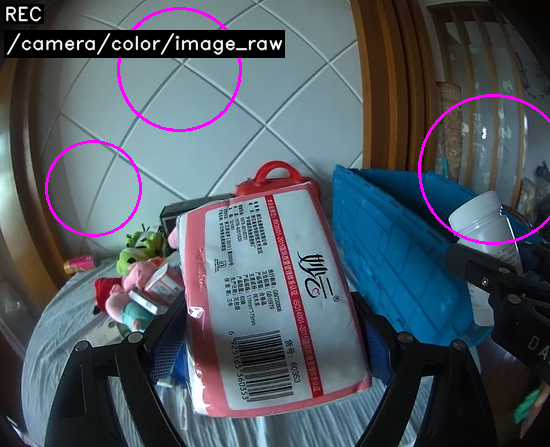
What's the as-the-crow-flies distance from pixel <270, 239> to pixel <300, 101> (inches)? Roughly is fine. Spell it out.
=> thirty-three inches
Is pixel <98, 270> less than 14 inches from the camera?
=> no
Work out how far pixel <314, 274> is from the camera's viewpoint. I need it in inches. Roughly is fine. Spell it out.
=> four inches
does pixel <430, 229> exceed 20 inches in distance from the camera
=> no
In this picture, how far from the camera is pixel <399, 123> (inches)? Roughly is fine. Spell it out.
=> twenty-eight inches
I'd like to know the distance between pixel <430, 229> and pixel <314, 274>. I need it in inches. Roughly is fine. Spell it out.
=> ten inches
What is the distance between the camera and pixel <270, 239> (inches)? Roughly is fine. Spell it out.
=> four inches
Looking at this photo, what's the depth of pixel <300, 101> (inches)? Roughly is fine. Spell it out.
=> twenty-nine inches
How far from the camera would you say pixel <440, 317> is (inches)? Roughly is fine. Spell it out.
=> seven inches
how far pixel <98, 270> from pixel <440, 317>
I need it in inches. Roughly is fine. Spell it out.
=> forty-two inches
